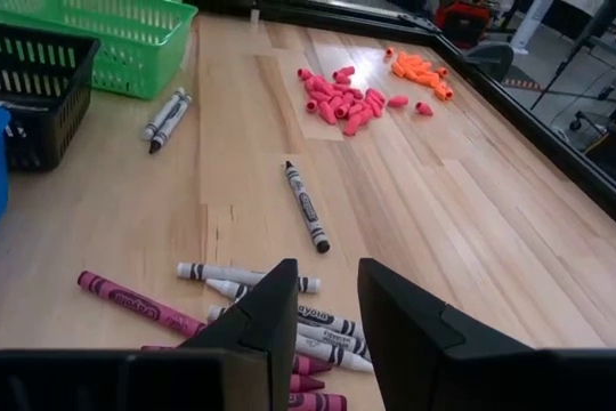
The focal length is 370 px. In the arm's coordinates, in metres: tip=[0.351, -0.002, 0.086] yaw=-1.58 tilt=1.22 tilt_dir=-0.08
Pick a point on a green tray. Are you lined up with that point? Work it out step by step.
Green tray: pixel (142, 51)
Spot straight below the gripper: (275, 401)
Gap right in the picture ≈ -0.130 m
Gap up in the picture ≈ 0.231 m
Picture right, in the arm's axes = (cos(yaw), sin(yaw)) = (cos(-1.58), sin(-1.58)) = (-0.009, -1.000)
Picture up, in the arm's axes = (-sin(yaw), cos(yaw)) = (1.000, -0.009)
Move = gap right · picture right + gap up · picture up = -0.130 · (-0.009, -1.000) + 0.231 · (1.000, -0.009) = (0.232, 0.128) m
Target = tip + move = (0.351, -0.002) + (0.232, 0.128) = (0.583, 0.126) m
Length of the move = √(0.232² + 0.128²) = 0.265 m
Lined up (within 0.02 m)? 0.265 ≥ 0.02, so no
